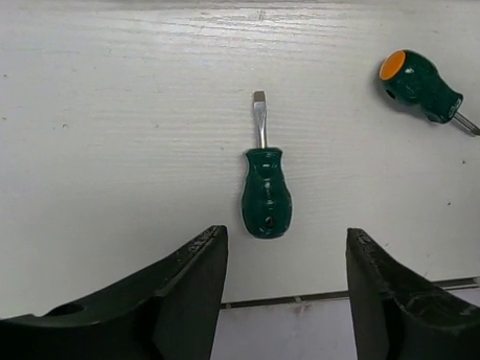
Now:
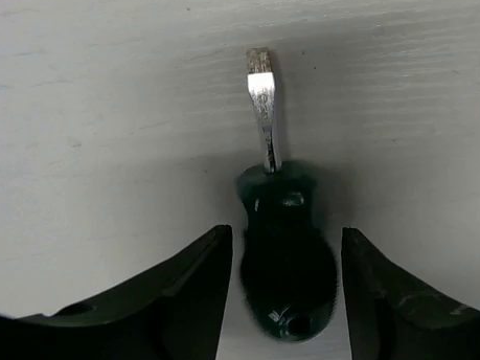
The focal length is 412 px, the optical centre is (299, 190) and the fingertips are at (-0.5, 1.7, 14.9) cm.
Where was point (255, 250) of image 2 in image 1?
[250, 187]
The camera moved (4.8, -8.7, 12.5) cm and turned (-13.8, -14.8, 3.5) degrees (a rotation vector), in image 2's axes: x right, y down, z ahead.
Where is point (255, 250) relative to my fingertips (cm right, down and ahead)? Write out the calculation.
In image 1: (250, 187)
Lens distortion: small
Without the rotation = (250, 187) rotated by (13.8, 14.8, -3.5) degrees = (354, 85)
Parallax in y = 85 − 250 = -165 px
Pixels from centre = 85 − 190 = -105 px
Depth = (focal length × move down − pixels from centre × move ahead) ÷ parallax = (412 × (-8.7) − (-105) × 12.5) ÷ (-165) = (-3584.4 − (-1312.5)) ÷ (-165) = -2271.9 ÷ (-165) = 13.8 cm
Right of the camera = (x − centre x) × depth ÷ focal length = (255 − 299) × 13.8 ÷ 412 = -1.5 cm
Down from the camera = (y − centre y) × depth ÷ focal length = (250 − 190) × 13.8 ÷ 412 = 2.0 cm
From the fingertips = (right, down, depth) − fingertips = (-1.5, 2.0, 13.8) − (-0.5, 1.7, 14.9) = (-1.0, 0.3, -1.1) cm
Between the fingers? yes
